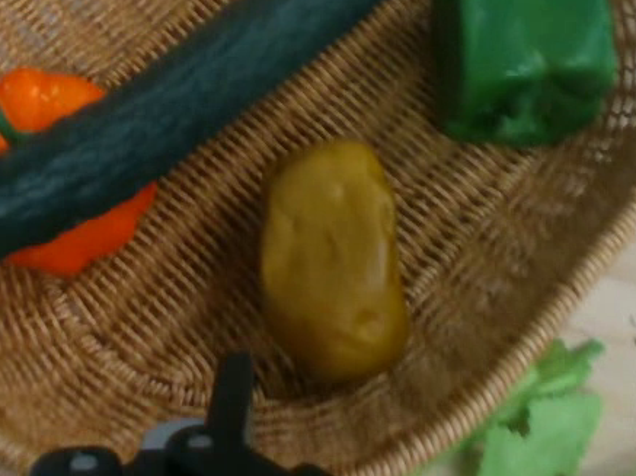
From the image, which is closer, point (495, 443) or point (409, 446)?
point (409, 446)

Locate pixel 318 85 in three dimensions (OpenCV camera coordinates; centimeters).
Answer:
(0.0, -6.9, 39.7)

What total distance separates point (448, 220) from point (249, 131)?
0.096 m

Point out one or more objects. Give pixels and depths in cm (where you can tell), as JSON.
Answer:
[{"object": "cucumber", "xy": [194, 88], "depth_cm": 31.7}, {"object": "orange pepper", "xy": [51, 117]}, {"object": "green pepper", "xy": [524, 32], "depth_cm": 33.4}, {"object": "potato", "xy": [335, 258], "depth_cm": 31.6}]

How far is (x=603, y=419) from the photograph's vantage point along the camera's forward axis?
35.1cm

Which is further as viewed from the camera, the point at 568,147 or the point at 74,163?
the point at 568,147

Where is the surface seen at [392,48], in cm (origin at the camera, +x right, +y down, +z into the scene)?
(3.4, -8.7, 40.2)

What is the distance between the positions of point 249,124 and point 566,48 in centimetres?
13.8

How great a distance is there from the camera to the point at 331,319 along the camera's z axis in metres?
0.311

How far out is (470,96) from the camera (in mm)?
338

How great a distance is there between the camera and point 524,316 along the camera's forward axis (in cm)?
30.5

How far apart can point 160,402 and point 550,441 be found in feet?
0.491

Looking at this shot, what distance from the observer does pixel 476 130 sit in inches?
14.14

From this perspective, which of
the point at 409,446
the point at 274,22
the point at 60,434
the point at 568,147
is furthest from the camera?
the point at 568,147

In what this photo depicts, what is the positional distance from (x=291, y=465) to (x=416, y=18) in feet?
0.693

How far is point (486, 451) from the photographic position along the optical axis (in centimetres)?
33.0

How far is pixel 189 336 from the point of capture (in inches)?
14.06

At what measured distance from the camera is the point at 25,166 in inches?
10.98
